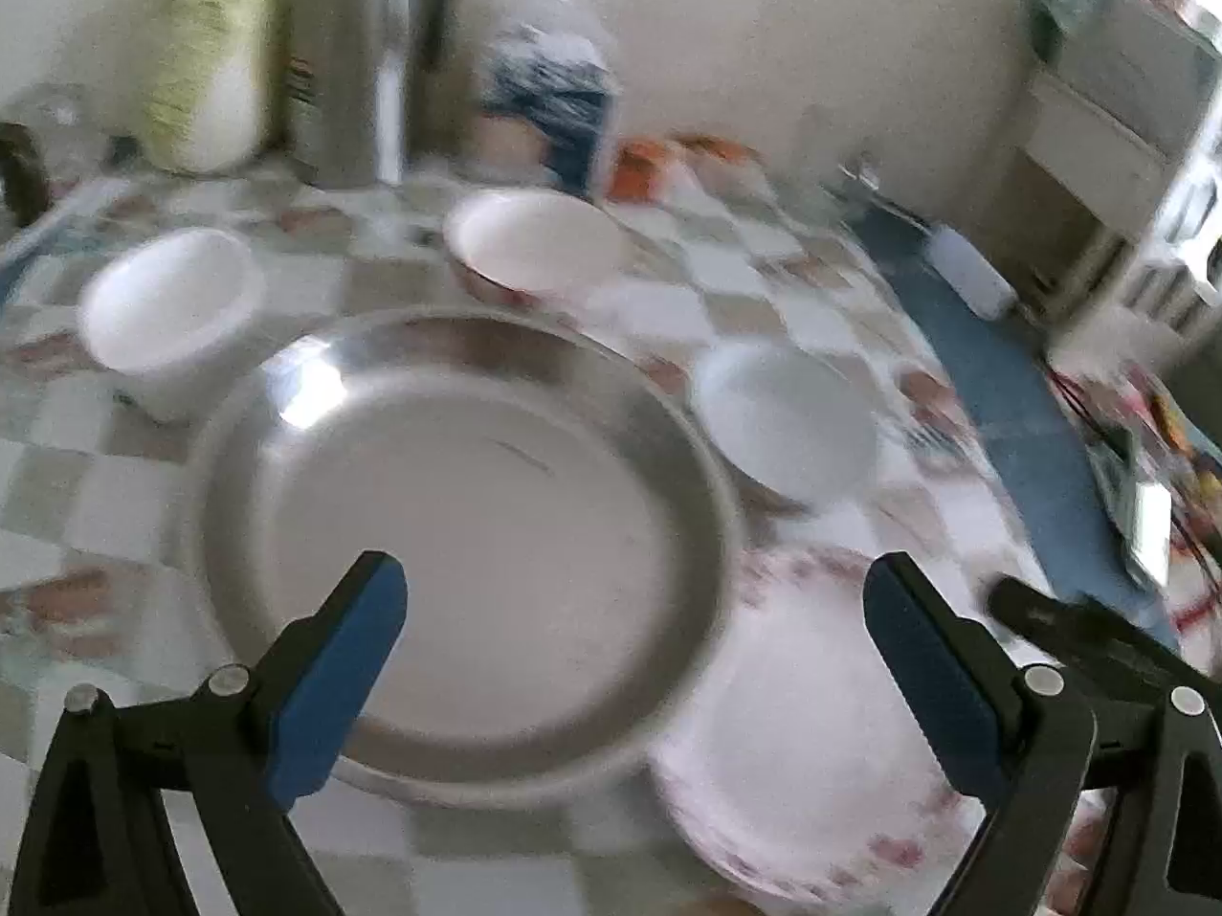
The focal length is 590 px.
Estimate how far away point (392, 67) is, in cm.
40.6
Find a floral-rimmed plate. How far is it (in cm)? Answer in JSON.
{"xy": [795, 771], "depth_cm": 22.6}
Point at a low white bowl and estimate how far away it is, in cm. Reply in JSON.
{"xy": [774, 408], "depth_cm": 35.5}
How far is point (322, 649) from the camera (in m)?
0.07
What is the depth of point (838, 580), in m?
0.30
